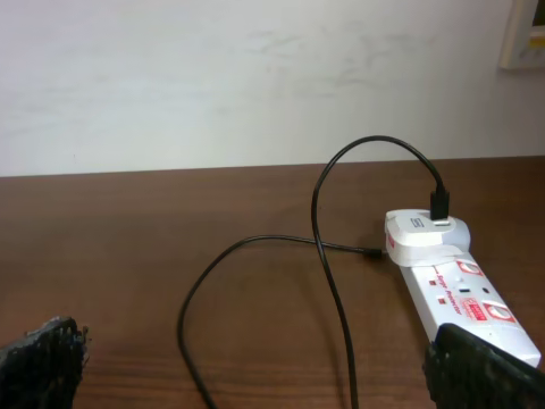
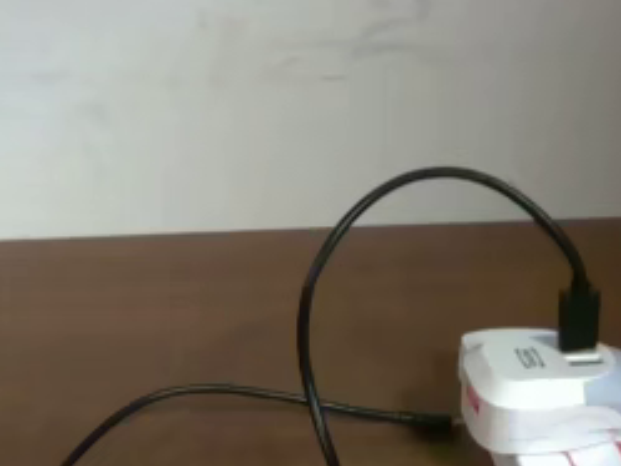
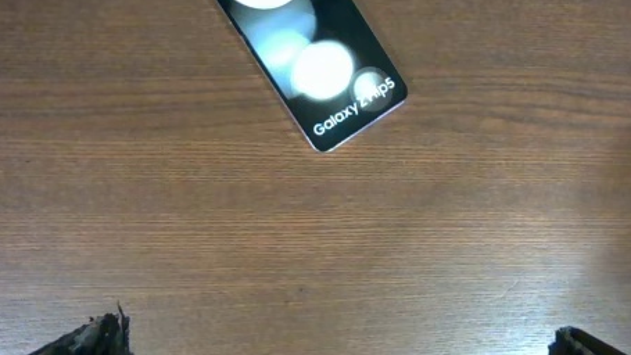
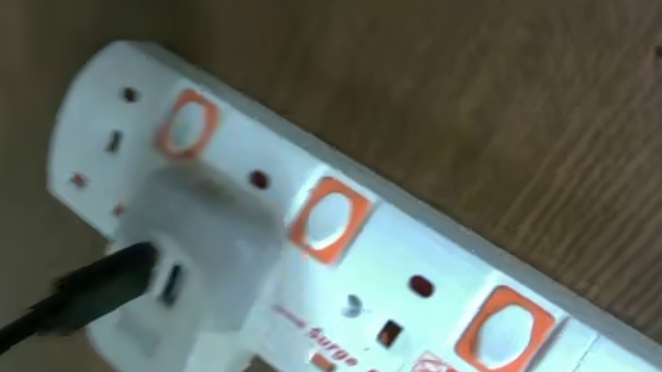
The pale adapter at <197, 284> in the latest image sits 13.9 cm from the camera.
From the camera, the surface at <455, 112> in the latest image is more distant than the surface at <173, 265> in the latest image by 2.7 cm.
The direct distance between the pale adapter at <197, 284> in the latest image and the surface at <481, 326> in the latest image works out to 7.4 cm.
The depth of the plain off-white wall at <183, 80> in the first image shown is 56.4 cm.
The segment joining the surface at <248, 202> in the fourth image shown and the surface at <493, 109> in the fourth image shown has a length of 7.4 cm.
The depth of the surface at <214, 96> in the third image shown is 28.5 cm.
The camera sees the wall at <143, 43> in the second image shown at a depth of 57.1 cm.
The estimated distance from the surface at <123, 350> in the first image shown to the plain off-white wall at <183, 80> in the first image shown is 40.9 cm.
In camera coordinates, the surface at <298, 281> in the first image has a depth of 37.4 cm.
